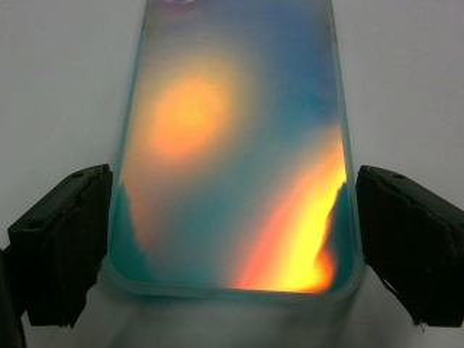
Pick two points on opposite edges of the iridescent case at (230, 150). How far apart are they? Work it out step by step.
Real size: about 7.2 cm
Opposite edges: (122, 150), (347, 150)
Apparent size = 347 - 122 = 225 px
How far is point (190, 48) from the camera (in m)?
0.12
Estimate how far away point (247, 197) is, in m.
0.10
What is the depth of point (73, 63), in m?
0.13
